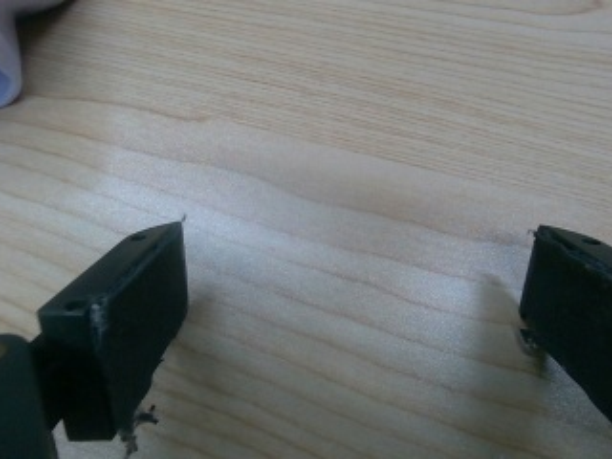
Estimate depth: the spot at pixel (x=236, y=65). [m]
Approx. 0.142m.

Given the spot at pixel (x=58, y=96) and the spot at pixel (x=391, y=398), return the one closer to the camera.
The spot at pixel (x=391, y=398).

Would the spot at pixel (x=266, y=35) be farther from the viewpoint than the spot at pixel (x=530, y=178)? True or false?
True.

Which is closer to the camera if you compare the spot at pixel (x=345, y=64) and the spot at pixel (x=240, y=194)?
The spot at pixel (x=240, y=194).

